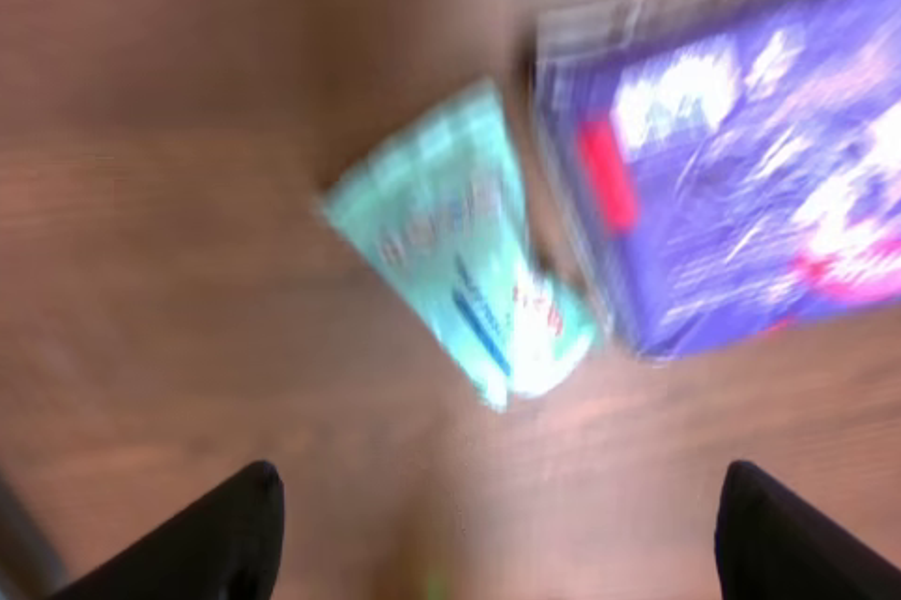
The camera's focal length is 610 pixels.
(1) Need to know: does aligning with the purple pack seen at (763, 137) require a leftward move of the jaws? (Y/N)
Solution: N
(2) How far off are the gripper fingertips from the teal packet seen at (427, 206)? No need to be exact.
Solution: 0.18 metres
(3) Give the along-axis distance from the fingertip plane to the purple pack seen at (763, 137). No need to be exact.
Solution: 0.13 metres
